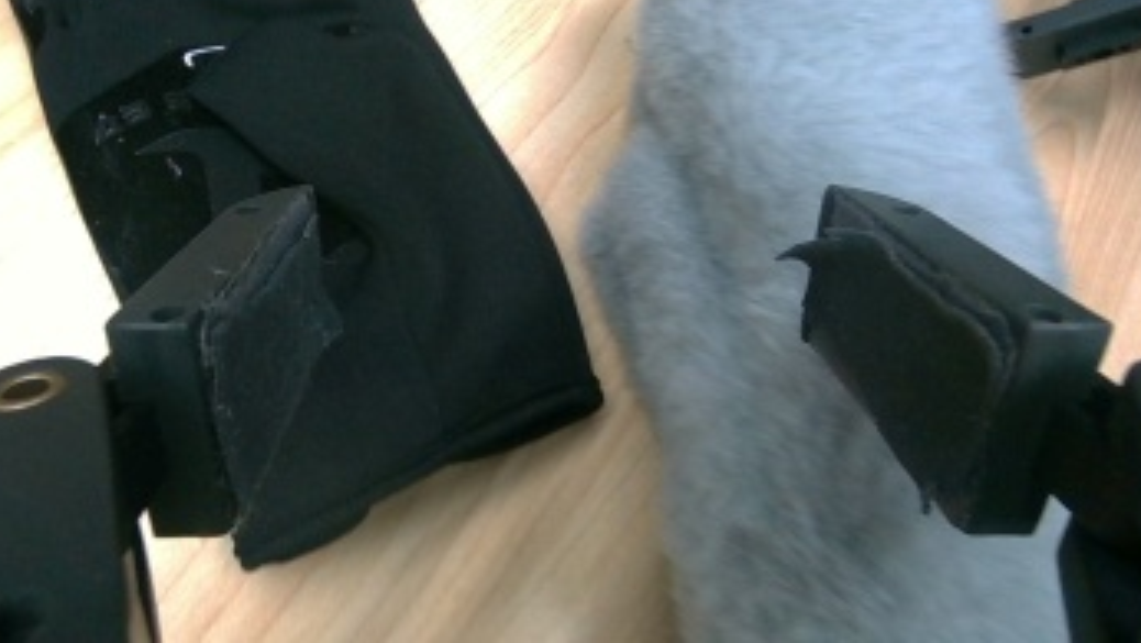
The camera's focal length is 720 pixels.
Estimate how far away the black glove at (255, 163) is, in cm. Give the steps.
Physical span ≈ 9.4 cm
Edge pixels: (96, 237), (452, 73)
Span in pixels = √((452 − 96)² + (237 − 73)²) = 392 px
Depth = focal length × physical span / span in pixels = 720 × 9.4 / 392 = 17.3 cm
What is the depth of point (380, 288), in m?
0.158
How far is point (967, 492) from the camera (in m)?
0.074
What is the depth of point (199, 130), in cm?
17.0
